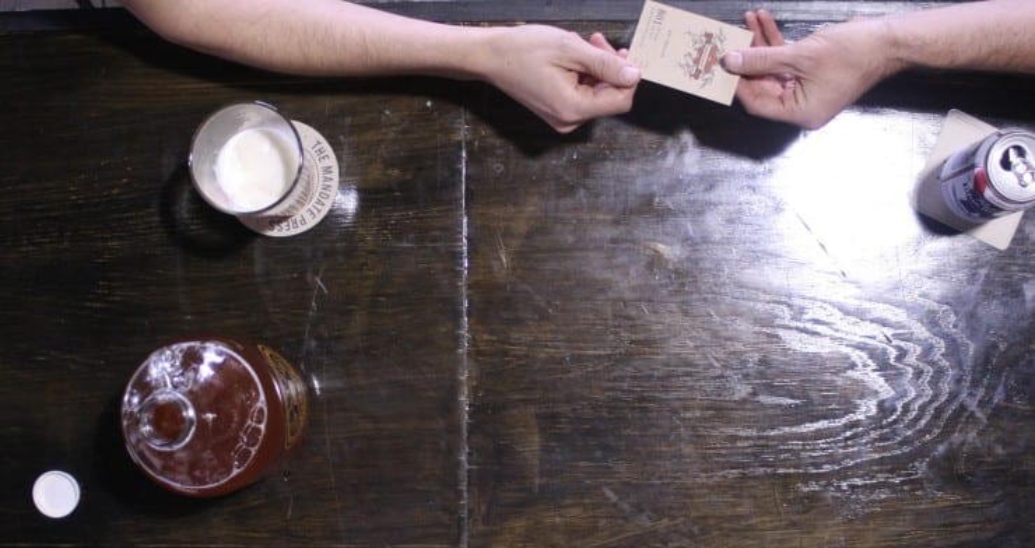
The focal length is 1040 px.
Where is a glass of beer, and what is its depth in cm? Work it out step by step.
Pixel: (249, 162)
Endpoints: (200, 126), (304, 203)
Size in the image = √((304 − 200)² + (203 − 126)²) = 129 px
True size ≈ 9.0 cm
Distance from the camera = focal length × true size ÷ size in the image = 1040 × 9.0 ÷ 129 = 72.6 cm
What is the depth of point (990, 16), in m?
0.751
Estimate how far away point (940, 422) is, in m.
0.746
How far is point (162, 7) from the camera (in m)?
0.731
